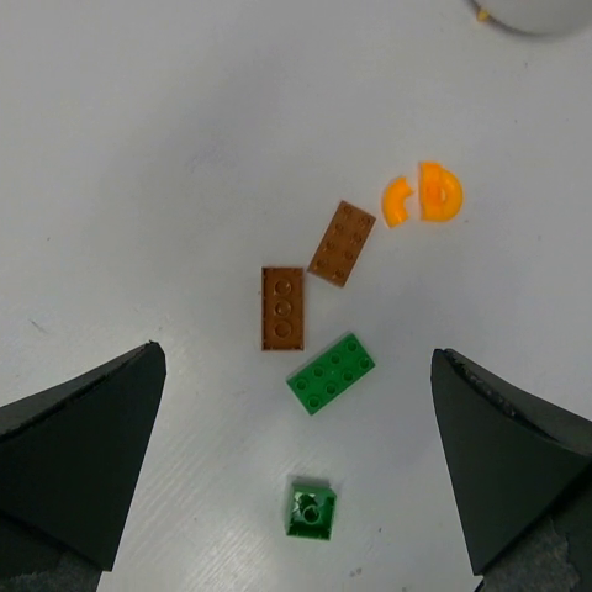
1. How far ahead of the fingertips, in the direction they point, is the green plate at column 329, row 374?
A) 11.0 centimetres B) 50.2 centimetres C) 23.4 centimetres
A
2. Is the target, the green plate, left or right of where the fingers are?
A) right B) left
A
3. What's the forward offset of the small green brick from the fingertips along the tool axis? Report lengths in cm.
2.3 centimetres
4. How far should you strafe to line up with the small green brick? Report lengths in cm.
right by 0.3 centimetres
